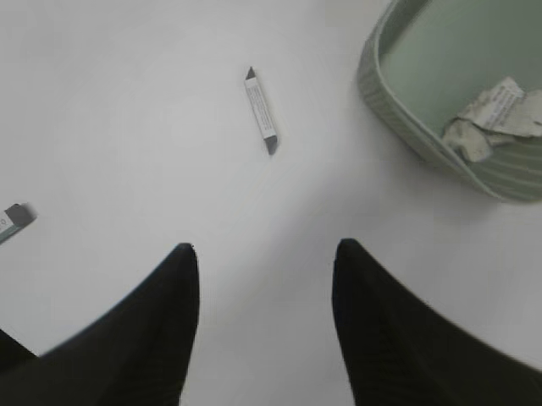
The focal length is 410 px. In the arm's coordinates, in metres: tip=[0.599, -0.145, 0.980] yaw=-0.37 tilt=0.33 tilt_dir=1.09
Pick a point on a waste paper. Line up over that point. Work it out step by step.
Waste paper: at (496, 115)
Spot straight below the gripper: (253, 195)
Offset right in the image ~ 0.171 m
Offset up in the image ~ 0.059 m
Image right, in the arm's axes = (cos(yaw), sin(yaw)) = (cos(-0.37), sin(-0.37)) = (0.932, -0.362)
Image up, in the arm's axes = (-sin(yaw), cos(yaw)) = (0.362, 0.932)
Move = offset right * image right + offset up * image up = 0.171 * (0.932, -0.362) + 0.059 * (0.362, 0.932) = (0.181, -0.007) m
Target = tip + move = (0.599, -0.145) + (0.181, -0.007) = (0.780, -0.152) m
Distance to move = sqrt(0.181**2 + (-0.007)**2) = 0.181 m
Lined up before moving (within 0.02 m)? 0.181 >= 0.02, so no
